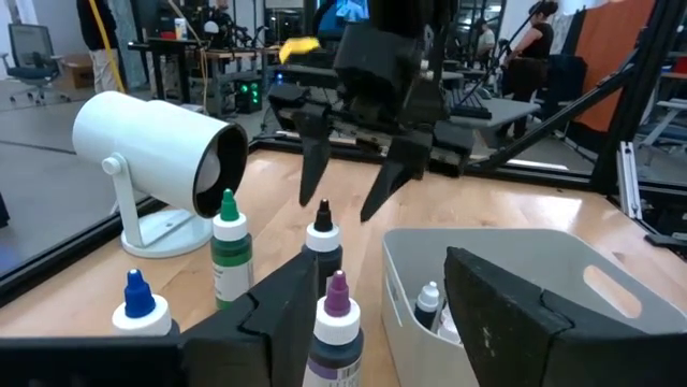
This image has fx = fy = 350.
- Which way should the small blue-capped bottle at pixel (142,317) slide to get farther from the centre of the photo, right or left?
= left
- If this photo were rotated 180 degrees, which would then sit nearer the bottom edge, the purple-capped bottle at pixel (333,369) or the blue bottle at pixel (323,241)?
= the blue bottle
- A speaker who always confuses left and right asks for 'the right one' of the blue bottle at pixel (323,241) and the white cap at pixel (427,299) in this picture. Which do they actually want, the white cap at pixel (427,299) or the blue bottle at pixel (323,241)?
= the blue bottle
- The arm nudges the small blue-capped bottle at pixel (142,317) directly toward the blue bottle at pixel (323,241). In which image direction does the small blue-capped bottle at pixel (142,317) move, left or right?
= right
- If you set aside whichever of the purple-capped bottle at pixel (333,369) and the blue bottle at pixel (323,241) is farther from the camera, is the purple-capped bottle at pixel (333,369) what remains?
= yes
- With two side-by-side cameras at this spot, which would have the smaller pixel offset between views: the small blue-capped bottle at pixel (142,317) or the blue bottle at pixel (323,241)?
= the blue bottle
